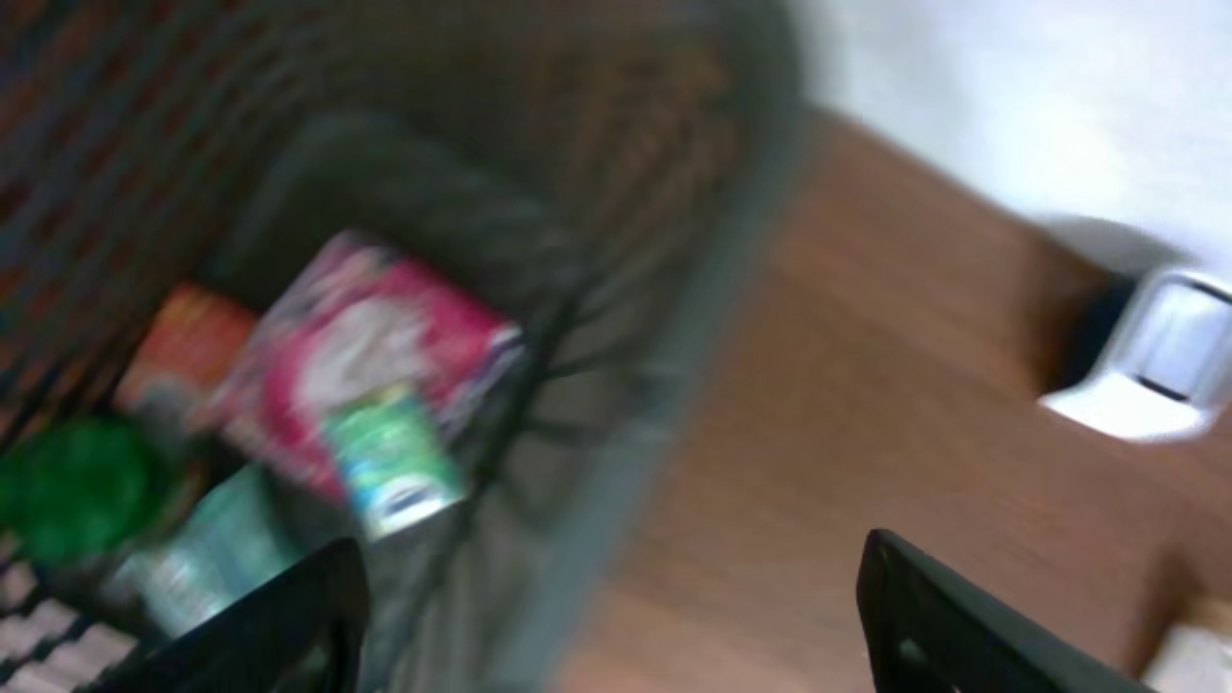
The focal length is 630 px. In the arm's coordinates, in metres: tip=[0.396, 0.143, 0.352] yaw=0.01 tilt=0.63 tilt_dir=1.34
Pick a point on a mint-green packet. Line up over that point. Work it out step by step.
Mint-green packet: pixel (399, 474)
Where the gripper would land: (560, 509)
Offset right in the image ≈ -0.072 m
Offset up in the image ≈ 0.003 m
Image right, in the arm's axes = (cos(yaw), sin(yaw)) = (cos(0.01), sin(0.01)) = (1.000, 0.010)
Image up, in the arm's axes = (-sin(yaw), cos(yaw)) = (-0.010, 1.000)
Move = offset right × image right + offset up × image up = -0.072 × (1.000, 0.010) + 0.003 × (-0.010, 1.000) = (-0.072, 0.002) m
Target = tip + move = (0.396, 0.143) + (-0.072, 0.002) = (0.324, 0.145) m
Length of the move = √((-0.072)² + 0.002²) = 0.072 m
Lined up before the move (within 0.02 m)? 0.072 ≥ 0.02, so no
